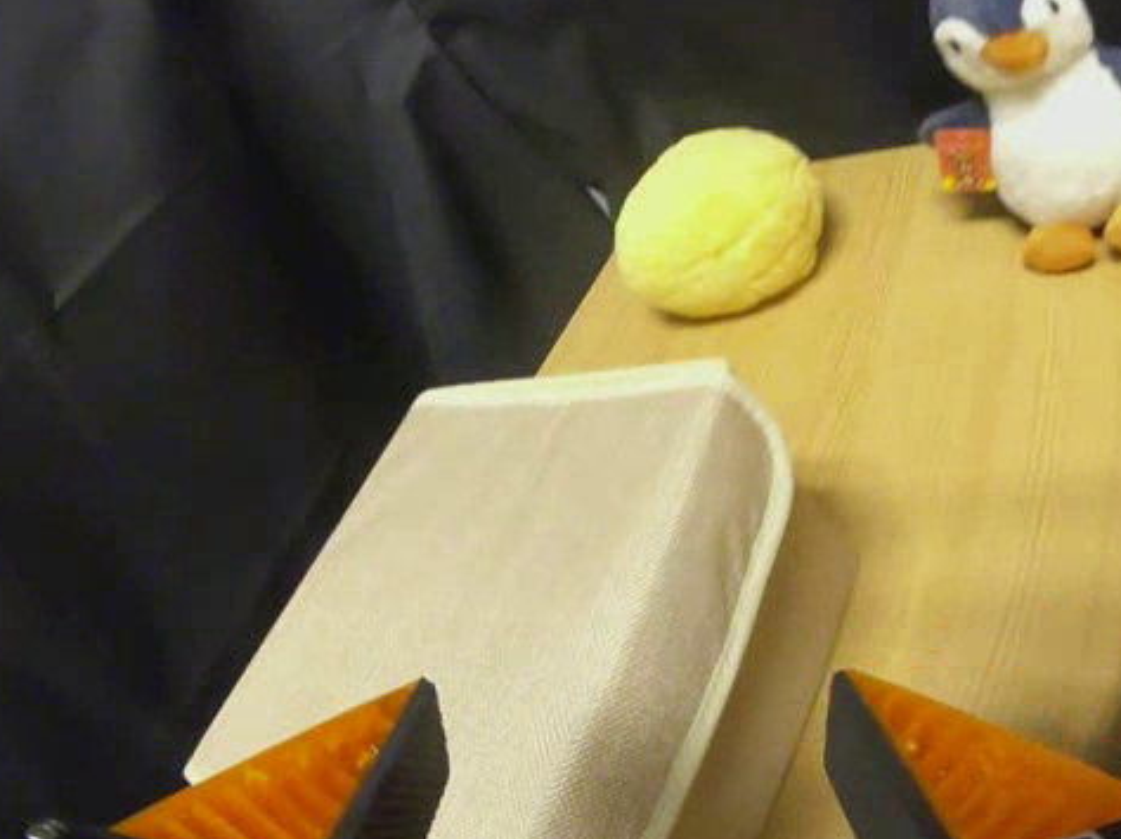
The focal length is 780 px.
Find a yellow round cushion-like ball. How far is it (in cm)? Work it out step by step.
Location: (720, 220)
Opposite edges: (616, 225), (824, 225)
Size in pixels = 824 - 616 = 208 px
True size ≈ 15.7 cm
Distance = focal length · true size / size in pixels = 780 · 15.7 / 208 = 58.9 cm
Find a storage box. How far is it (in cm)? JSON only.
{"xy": [538, 627], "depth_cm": 25.2}
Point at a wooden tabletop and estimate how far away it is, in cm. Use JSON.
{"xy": [1055, 440], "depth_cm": 38.6}
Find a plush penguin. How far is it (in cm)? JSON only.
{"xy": [1055, 114], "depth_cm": 40.8}
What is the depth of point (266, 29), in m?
0.833
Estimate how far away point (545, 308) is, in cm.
115.3
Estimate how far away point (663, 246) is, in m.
0.562
